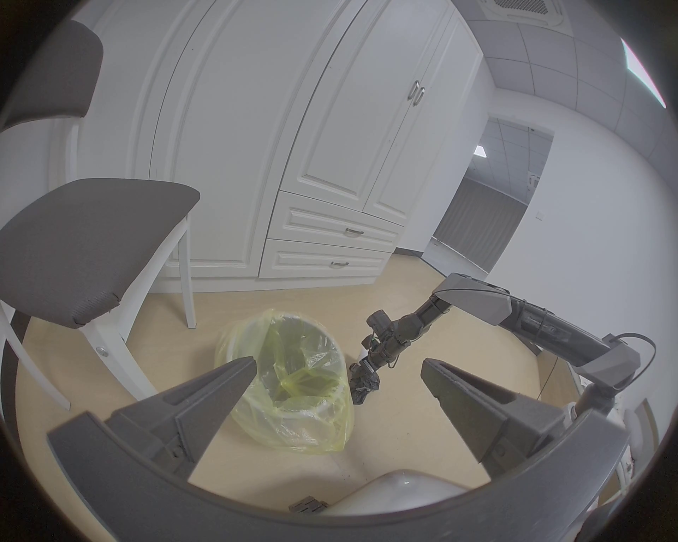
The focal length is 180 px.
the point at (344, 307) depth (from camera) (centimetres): 92.7
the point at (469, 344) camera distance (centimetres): 105.0
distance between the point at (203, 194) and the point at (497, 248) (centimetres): 700.8
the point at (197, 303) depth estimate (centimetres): 57.8
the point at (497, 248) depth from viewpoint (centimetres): 472.4
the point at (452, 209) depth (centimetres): 560.0
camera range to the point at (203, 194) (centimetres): 44.4
